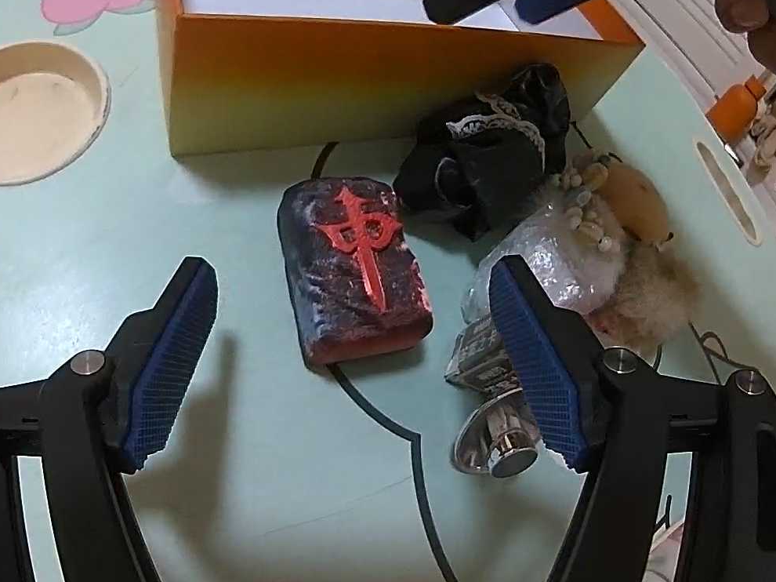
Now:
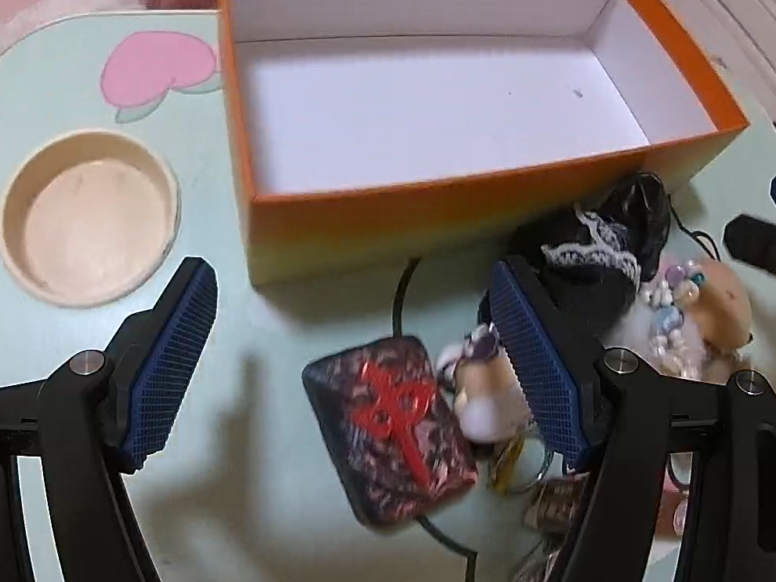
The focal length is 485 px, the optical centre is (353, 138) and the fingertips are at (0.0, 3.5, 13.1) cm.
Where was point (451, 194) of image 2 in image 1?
[362, 62]
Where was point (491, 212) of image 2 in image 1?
[399, 96]
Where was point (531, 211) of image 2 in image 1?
[435, 93]
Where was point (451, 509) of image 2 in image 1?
[400, 374]
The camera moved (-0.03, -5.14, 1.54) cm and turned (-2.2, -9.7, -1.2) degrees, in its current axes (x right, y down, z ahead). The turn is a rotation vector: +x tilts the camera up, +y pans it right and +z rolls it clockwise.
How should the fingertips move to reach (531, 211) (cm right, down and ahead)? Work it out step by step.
Match in image 1: (435, 93)
Lens distortion: small
Without the rotation = (435, 93) rotated by (2.2, 9.7, 1.2) degrees = (525, 74)
Shift in y = 74 - 211 = -137 px
Pixels from centre = 74 - 138 = -64 px
Depth = (focal length * move down - pixels from centre * move ahead) / shift = (485 * (-5.14) - (-64) * 1.54) / (-137) = (-2492.9 - (-98.56)) / (-137) = -2394.34 / (-137) = 17.5 cm
Right of the camera ~ 6.8 cm
Down from the camera ~ 2.8 cm
Offset = (right, down, depth) - fingertips = (6.8, 2.8, 17.5) - (0.0, 3.5, 13.1) = (6.8, -0.7, 4.4) cm
Would the fingertips close on that exact spot? no
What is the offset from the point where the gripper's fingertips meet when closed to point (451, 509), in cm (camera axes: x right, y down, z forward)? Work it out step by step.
Match in image 1: (400, 374)
Lens distortion: too large to triangulate
Depth ~ 12.5 cm
Right of the camera ~ 3.3 cm
Down from the camera ~ 12.4 cm
Offset = (right, down, depth) - fingertips = (3.3, 12.4, 12.5) - (0.0, 3.5, 13.1) = (3.3, 8.9, -0.6) cm
Would the fingertips close on that exact spot? no
